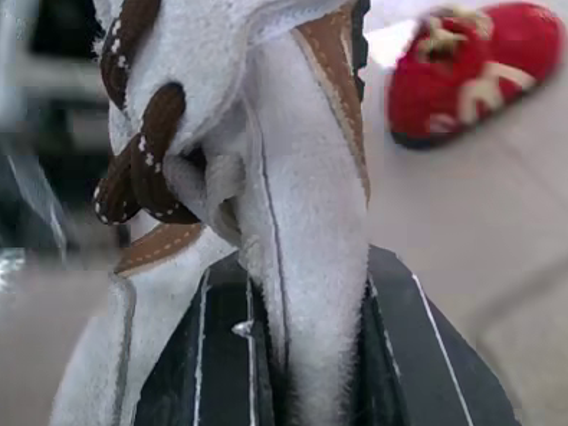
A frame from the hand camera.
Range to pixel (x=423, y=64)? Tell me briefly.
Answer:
The photo places pixel (x=423, y=64) at a depth of 38.5cm.
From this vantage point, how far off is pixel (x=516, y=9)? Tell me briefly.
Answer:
Looking through the camera, pixel (x=516, y=9) is about 40.7cm away.
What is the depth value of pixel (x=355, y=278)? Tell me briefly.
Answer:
From the lens, pixel (x=355, y=278) is about 6.9cm away.
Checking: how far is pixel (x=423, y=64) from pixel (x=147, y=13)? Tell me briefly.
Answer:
The Euclidean distance from pixel (x=423, y=64) to pixel (x=147, y=13) measures 33.7cm.
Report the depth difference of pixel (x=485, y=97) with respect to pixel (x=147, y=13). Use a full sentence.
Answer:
Relative to the camera, pixel (x=485, y=97) is deeper than pixel (x=147, y=13) by 29.9cm.
